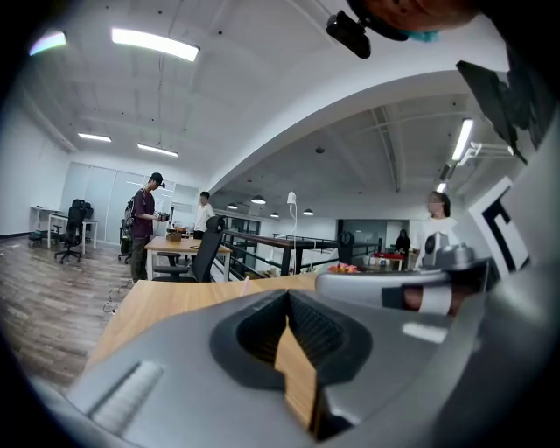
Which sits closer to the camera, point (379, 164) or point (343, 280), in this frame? point (343, 280)
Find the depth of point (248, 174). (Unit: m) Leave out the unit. 4.83
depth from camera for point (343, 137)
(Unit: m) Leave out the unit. 2.63
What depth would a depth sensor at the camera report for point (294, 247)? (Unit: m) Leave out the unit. 1.05
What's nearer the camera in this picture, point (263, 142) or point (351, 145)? point (263, 142)
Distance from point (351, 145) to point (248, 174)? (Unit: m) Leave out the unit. 3.66
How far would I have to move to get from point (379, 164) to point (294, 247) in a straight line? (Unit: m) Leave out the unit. 4.09
